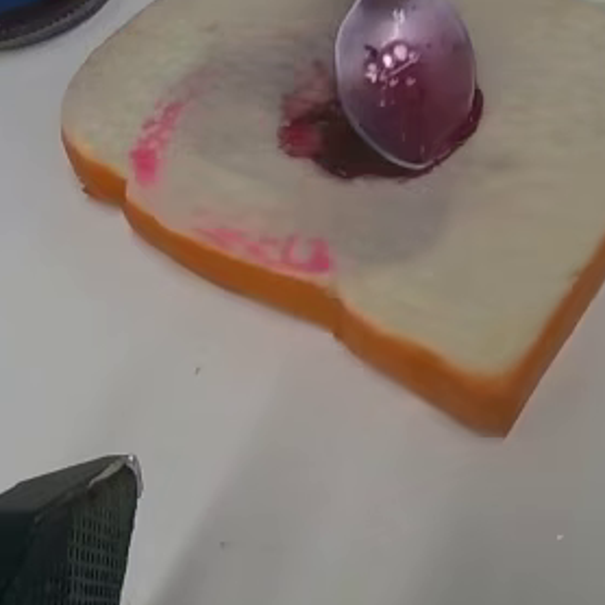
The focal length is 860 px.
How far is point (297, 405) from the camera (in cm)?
15.7
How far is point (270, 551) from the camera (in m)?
0.142
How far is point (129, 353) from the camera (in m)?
0.169
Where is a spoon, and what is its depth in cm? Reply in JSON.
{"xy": [403, 53], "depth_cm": 15.2}
